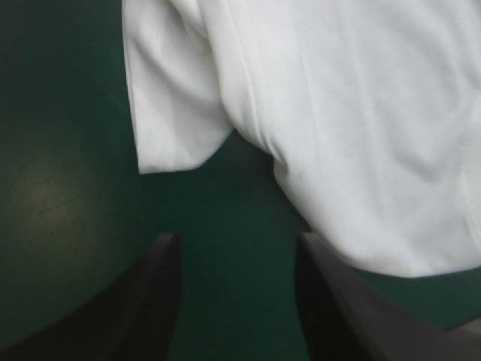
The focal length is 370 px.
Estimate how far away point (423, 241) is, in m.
0.232
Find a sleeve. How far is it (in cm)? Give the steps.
Location: (181, 123)
Edges: (128, 88), (217, 76)
Apparent span = sqrt((217 - 128)^2 + (88 - 76)^2) = 90 px
Actual span: about 4.9 cm
Depth = focal length * actual span / apparent span = 370 * 4.9 / 90 = 20.1 cm
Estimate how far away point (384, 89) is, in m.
0.216
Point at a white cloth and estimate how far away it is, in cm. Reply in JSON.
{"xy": [358, 92], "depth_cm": 21.3}
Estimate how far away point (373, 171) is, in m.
0.221
